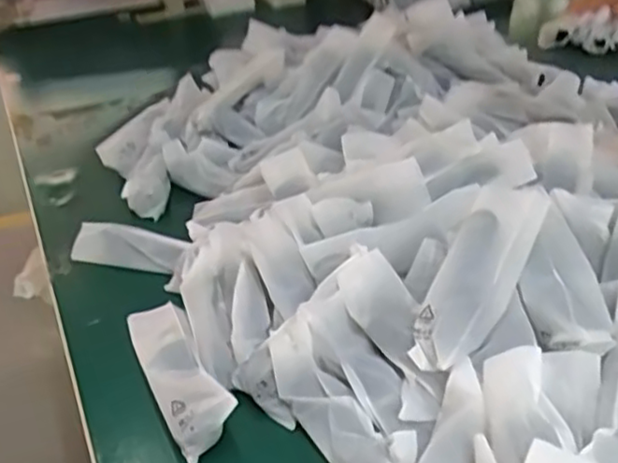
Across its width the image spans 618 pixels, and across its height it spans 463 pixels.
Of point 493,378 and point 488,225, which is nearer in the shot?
point 493,378

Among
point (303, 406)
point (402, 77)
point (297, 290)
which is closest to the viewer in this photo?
point (303, 406)

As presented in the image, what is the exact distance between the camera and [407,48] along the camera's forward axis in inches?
33.62

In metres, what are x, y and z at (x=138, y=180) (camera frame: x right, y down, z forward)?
(-0.179, -0.054, 0.716)

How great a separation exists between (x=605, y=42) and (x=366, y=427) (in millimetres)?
818

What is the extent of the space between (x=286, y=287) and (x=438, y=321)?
0.437 feet

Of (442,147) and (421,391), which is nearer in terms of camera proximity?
(421,391)

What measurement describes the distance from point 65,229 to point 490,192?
428 millimetres

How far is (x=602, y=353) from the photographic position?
445 mm

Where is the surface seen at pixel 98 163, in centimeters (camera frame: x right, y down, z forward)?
(-24.3, -7.8, 78.3)

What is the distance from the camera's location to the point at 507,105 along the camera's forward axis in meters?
0.714

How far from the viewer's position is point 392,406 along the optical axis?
477 millimetres

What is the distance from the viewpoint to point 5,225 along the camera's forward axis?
6.647 ft

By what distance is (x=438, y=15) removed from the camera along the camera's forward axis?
930mm

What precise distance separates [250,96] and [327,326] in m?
0.407

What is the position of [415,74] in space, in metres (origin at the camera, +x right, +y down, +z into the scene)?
(0.127, -0.188, 0.827)

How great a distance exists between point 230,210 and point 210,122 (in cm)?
18.0

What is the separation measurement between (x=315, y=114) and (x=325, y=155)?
0.074 meters

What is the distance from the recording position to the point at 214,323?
57.8cm

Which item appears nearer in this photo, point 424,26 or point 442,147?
point 442,147

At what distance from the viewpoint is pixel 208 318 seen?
577mm

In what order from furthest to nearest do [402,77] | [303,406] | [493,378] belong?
[402,77], [303,406], [493,378]

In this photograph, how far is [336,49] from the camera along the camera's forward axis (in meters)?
0.846
